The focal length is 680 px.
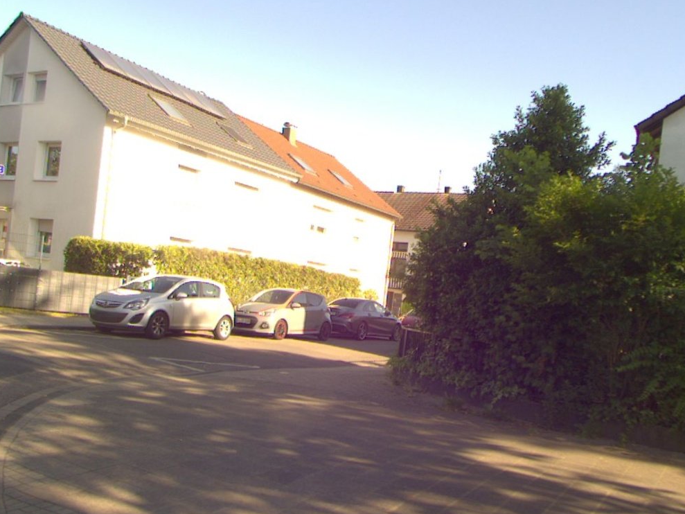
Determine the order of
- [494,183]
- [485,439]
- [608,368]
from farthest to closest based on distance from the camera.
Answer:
[494,183] > [608,368] > [485,439]

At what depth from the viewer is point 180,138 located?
85.4ft

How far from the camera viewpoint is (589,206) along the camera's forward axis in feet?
26.4

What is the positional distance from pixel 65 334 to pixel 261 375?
5.43 metres

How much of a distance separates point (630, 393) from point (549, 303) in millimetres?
1446

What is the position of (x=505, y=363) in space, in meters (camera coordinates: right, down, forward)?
(2.17, 1.36, 8.98)

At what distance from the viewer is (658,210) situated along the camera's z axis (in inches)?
300

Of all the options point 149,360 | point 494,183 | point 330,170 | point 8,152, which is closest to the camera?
point 494,183

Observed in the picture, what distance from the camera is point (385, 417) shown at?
8.31 meters

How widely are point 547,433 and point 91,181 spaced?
20.0 meters

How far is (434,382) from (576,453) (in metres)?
3.38

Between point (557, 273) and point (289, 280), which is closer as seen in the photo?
point (557, 273)

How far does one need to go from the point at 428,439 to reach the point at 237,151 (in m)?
23.8

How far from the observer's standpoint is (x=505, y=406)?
29.3ft

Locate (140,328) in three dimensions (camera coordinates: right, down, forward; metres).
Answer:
(-4.35, 1.48, 14.66)

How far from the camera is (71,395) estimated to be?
8080 millimetres

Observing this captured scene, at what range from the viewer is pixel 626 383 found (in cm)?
806

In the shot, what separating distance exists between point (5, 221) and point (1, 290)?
10774mm

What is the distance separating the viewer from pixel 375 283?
4058cm

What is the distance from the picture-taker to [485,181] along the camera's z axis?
1012 cm

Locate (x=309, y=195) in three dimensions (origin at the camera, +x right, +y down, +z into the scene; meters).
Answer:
(-1.66, -2.95, 34.41)

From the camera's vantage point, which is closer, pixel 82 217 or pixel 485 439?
pixel 485 439

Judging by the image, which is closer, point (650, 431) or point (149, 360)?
point (650, 431)
